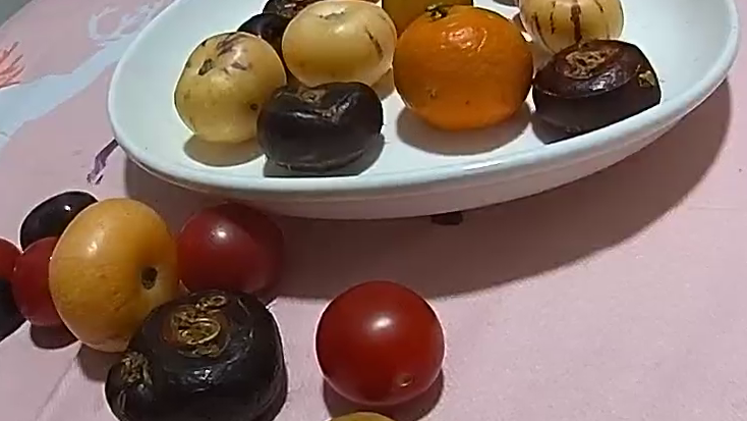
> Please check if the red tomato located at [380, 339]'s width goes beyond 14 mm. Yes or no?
yes
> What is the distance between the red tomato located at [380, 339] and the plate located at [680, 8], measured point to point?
~197 mm
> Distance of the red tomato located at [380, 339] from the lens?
~137 mm
